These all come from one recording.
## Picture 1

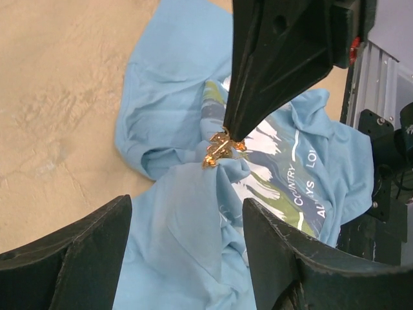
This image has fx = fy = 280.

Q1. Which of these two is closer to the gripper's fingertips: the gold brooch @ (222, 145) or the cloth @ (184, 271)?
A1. the gold brooch

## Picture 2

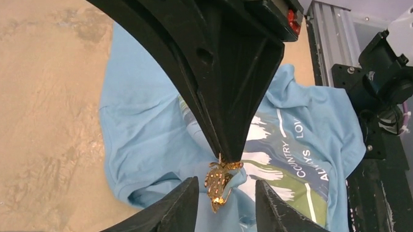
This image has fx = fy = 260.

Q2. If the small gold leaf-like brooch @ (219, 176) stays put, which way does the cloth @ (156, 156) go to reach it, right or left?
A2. right

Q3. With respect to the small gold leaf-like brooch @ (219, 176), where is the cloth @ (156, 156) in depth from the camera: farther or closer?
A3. farther

